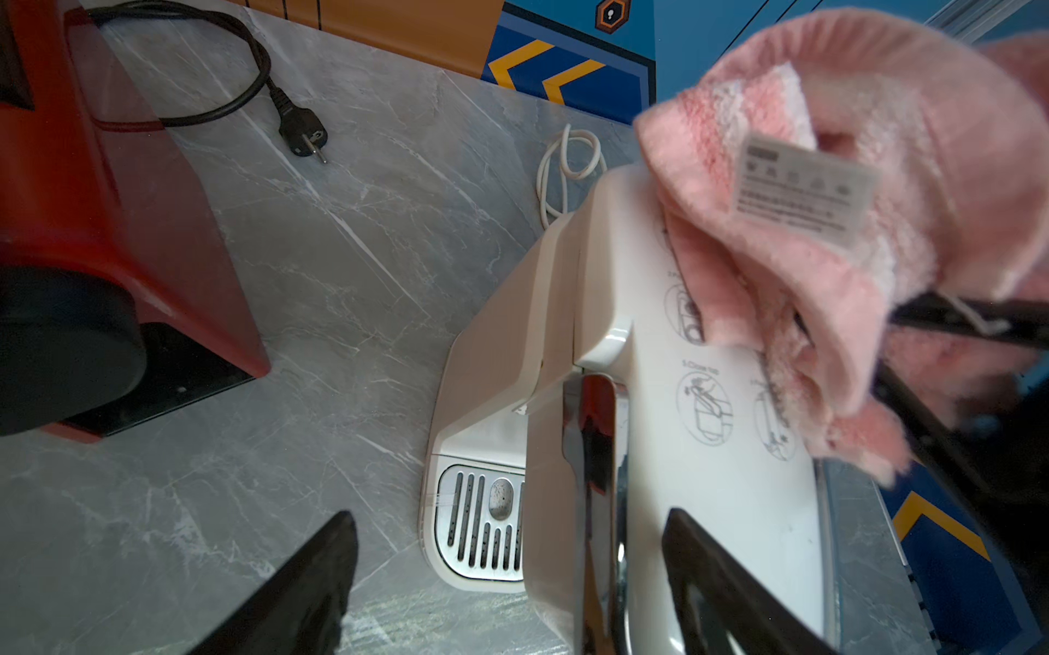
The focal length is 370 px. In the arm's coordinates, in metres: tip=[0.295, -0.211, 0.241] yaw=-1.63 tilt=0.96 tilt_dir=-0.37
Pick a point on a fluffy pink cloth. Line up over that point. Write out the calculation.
Fluffy pink cloth: pixel (850, 255)
Spot straight below the gripper: (396, 510)
Error right in the image ≈ 0.079 m
Error up in the image ≈ 0.065 m
Image right, in the arm's axes = (cos(yaw), sin(yaw)) = (cos(-1.63), sin(-1.63)) = (-0.059, -0.998)
Image up, in the arm's axes = (-sin(yaw), cos(yaw)) = (0.998, -0.059)
Move = error right × image right + error up × image up = 0.079 × (-0.059, -0.998) + 0.065 × (0.998, -0.059) = (0.060, -0.083) m
Goal = tip + move = (0.295, -0.211) + (0.060, -0.083) = (0.355, -0.294) m
Length of the move = √(0.060² + (-0.083)²) = 0.102 m
Lined up before moving (within 0.02 m)? 0.102 ≥ 0.02, so no
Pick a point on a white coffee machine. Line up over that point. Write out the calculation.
White coffee machine: pixel (738, 481)
Spot straight below the gripper: (396, 510)
Error right in the image ≈ 0.069 m
Error up in the image ≈ 0.011 m
Image right, in the arm's axes = (cos(yaw), sin(yaw)) = (cos(-1.63), sin(-1.63)) = (-0.059, -0.998)
Image up, in the arm's axes = (-sin(yaw), cos(yaw)) = (0.998, -0.059)
Move = error right × image right + error up × image up = 0.069 × (-0.059, -0.998) + 0.011 × (0.998, -0.059) = (0.007, -0.070) m
Goal = tip + move = (0.295, -0.211) + (0.007, -0.070) = (0.302, -0.281) m
Length of the move = √(0.007² + (-0.070)²) = 0.070 m
Lined up before moving (within 0.02 m)? 0.070 ≥ 0.02, so no
